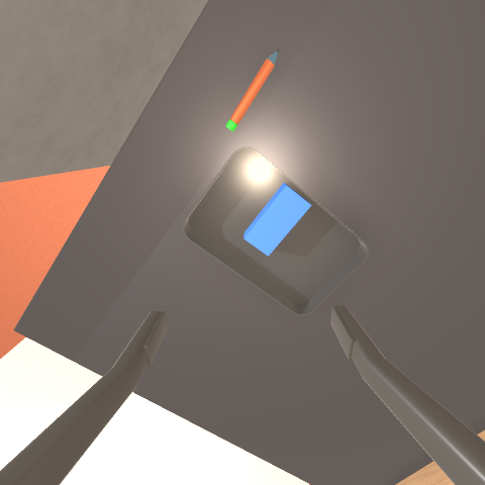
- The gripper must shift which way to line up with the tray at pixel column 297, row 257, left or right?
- right
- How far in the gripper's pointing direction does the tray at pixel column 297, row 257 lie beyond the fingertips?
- 23 cm
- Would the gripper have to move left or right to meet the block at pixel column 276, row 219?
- right
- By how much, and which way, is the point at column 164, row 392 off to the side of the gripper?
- 14 cm to the left
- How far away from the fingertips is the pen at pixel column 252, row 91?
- 25 cm
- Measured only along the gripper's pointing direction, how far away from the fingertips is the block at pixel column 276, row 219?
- 21 cm
